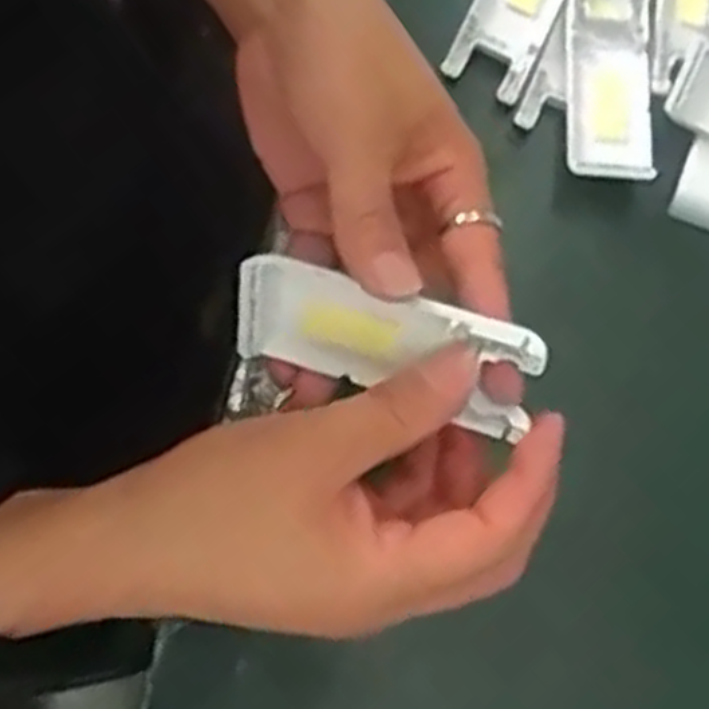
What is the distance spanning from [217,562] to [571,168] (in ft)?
0.865

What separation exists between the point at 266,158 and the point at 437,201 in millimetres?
73

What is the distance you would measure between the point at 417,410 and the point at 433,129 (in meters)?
0.101

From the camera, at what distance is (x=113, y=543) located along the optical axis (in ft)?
1.115

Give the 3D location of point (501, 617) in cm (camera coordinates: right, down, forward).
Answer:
(6.8, 12.1, 49.0)

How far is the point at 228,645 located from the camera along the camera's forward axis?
1.471 ft

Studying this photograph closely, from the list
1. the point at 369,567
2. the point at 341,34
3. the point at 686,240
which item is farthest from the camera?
the point at 686,240

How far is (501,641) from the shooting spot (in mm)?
485

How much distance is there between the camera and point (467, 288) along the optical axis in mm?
360

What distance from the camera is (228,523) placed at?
1.091 ft

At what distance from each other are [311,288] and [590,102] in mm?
221

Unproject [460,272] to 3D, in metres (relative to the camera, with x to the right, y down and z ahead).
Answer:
(0.036, -0.028, 0.363)

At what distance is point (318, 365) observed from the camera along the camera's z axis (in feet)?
1.221

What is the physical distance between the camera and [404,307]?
0.351 metres

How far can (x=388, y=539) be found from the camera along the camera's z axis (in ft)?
1.063

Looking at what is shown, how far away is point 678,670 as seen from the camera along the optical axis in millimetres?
467

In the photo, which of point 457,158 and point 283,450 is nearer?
point 283,450

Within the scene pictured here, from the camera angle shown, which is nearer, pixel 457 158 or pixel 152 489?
pixel 152 489

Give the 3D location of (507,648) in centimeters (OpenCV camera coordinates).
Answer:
(7.0, 13.4, 48.4)

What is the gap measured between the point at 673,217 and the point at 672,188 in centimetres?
1.4

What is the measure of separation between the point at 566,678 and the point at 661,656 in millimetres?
44

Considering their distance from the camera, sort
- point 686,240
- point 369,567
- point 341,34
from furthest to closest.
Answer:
point 686,240 > point 341,34 > point 369,567
